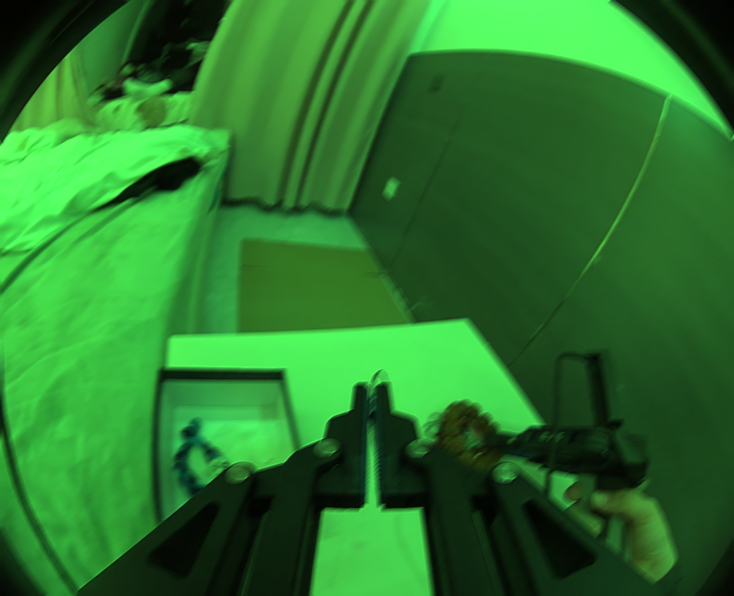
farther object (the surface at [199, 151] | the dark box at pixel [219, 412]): surface at [199, 151]
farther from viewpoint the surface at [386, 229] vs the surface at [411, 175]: surface at [386, 229]
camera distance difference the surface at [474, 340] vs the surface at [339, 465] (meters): 0.355
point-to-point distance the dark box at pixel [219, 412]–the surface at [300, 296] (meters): 0.873
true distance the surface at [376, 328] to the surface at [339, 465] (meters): 0.308
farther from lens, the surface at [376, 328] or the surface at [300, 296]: surface at [300, 296]
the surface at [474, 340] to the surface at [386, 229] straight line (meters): 1.045
